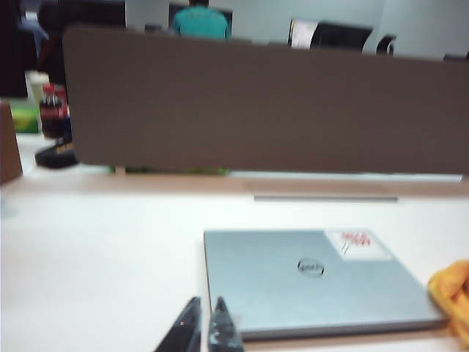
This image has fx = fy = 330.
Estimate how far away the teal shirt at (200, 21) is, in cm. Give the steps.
True span ~ 46.3 cm
Endpoints: (174, 19), (227, 24)
Apparent span = sqrt((227 - 174)**2 + (24 - 19)**2) = 53 px
Depth = focal length * true span / apparent span = 330 * 46.3 / 53 = 288.3 cm
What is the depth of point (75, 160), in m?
0.86
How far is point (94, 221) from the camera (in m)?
0.62
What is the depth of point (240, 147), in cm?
85.0
